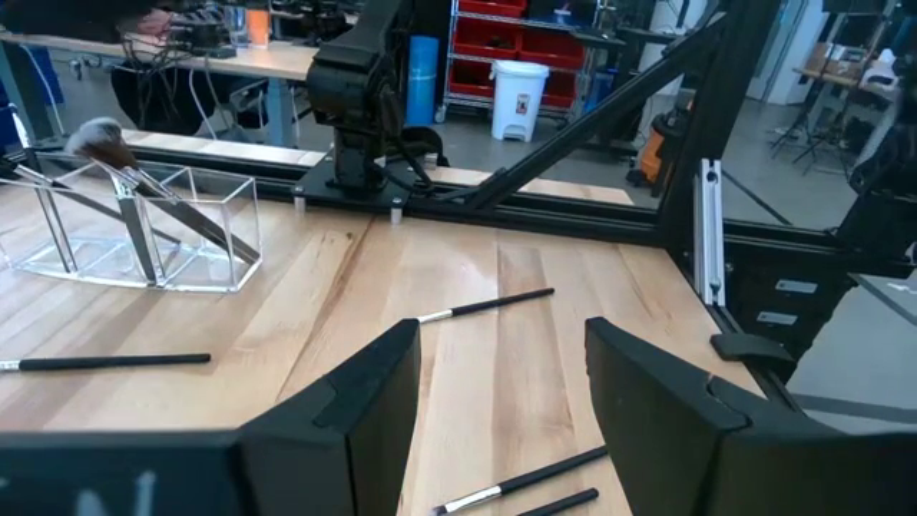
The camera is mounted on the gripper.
**Question:** Figure out the distance from the fingertips to the stick at (485, 306). A rough figure will do.
**Answer:** about 281 mm

